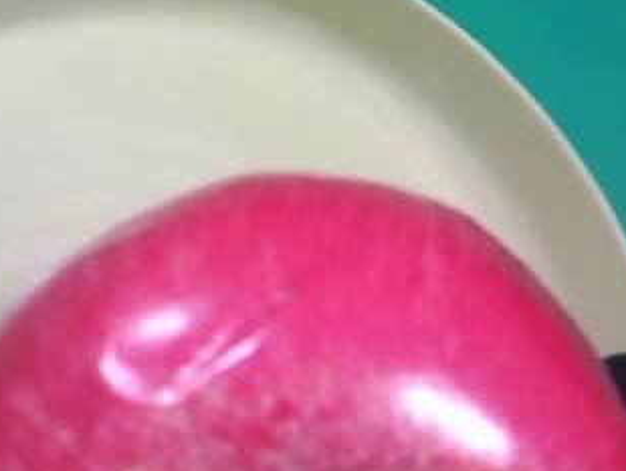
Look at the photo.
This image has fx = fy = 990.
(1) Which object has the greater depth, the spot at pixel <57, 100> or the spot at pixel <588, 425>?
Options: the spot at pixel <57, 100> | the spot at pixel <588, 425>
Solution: the spot at pixel <57, 100>
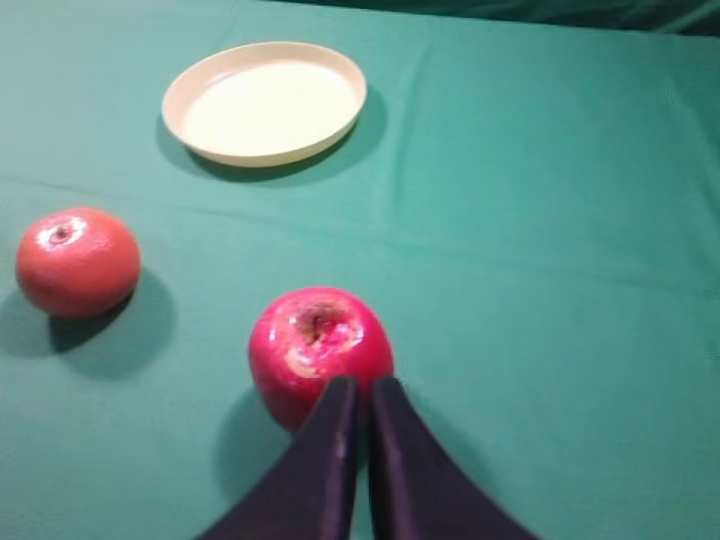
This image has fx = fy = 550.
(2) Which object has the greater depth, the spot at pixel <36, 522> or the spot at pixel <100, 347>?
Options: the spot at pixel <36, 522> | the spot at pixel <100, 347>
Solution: the spot at pixel <100, 347>
